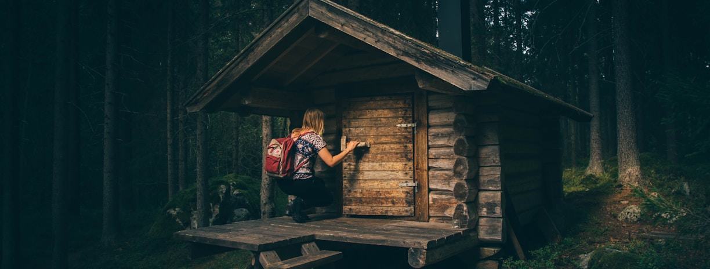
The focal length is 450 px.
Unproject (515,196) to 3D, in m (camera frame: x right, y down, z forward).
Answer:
(2.79, 1.07, 7.81)

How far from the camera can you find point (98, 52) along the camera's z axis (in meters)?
17.5

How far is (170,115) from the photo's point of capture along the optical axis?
632 inches

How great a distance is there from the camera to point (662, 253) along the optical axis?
6680 millimetres

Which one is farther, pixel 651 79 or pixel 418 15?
pixel 651 79

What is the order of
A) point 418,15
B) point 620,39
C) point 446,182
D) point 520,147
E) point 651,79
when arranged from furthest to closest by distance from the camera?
point 651,79, point 418,15, point 620,39, point 520,147, point 446,182

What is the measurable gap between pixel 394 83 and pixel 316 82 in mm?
1591

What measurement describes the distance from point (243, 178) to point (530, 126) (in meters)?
9.27

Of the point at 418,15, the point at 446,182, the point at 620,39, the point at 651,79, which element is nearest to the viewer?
the point at 446,182

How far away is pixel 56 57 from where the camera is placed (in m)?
11.4

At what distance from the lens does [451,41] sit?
7723 mm

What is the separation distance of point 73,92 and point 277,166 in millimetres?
12698

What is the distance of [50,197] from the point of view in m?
19.0

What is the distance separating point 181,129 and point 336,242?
31.3 ft

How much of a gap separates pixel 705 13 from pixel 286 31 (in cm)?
780

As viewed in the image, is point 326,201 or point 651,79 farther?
point 651,79

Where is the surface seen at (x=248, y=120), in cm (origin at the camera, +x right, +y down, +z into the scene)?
(-535, -71, 2255)

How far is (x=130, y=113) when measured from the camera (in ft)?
59.8

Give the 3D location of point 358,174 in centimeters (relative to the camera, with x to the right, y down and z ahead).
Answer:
(6, 66, 745)

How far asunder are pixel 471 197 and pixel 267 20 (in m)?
8.27

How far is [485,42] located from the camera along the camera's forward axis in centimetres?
1464

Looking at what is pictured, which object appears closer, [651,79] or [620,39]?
[620,39]

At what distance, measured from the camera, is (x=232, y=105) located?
809cm
